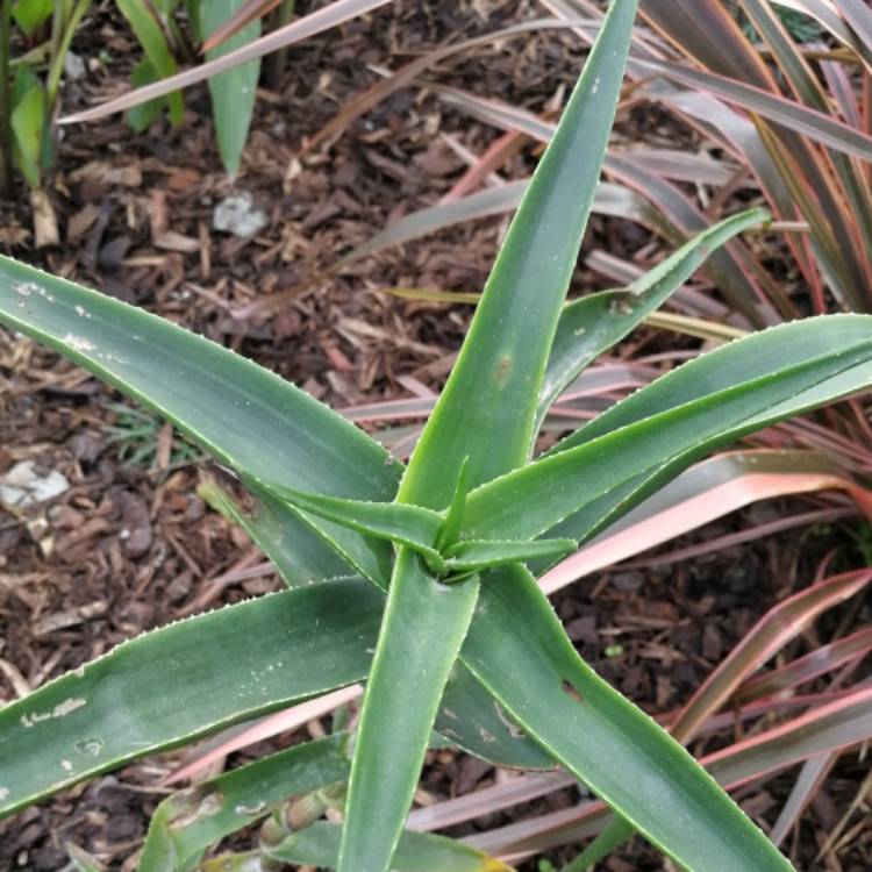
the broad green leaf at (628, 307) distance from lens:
98 cm
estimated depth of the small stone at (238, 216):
143 cm
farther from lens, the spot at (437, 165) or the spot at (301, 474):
The spot at (437, 165)
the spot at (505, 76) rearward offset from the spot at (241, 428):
67 cm
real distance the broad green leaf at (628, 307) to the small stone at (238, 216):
55 cm
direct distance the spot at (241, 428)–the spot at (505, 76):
77 cm
